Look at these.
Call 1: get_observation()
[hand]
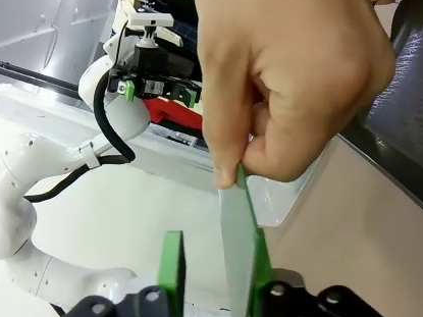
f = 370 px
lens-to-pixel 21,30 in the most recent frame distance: 2.80 m
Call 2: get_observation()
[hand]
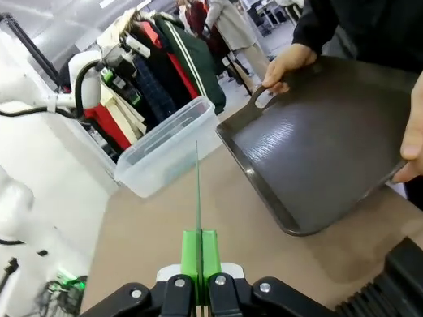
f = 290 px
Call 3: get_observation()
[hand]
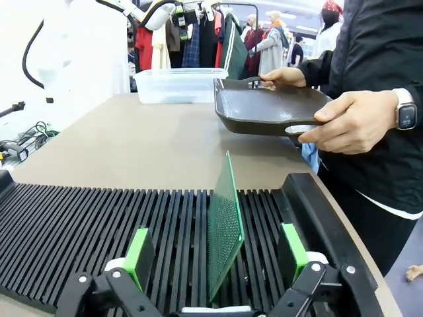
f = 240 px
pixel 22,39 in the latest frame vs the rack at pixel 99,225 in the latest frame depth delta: 0.81 m
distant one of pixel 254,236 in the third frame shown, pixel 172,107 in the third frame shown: pixel 172,107 in the third frame shown
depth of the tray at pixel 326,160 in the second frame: 0.36 m
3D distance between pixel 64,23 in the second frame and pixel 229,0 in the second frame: 2.72 m
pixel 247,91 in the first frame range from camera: 0.16 m
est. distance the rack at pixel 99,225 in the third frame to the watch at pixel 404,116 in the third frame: 0.43 m
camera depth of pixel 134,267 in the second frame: 0.54 m
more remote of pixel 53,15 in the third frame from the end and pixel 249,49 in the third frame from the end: pixel 53,15 in the third frame from the end
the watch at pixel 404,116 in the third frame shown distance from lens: 0.26 m
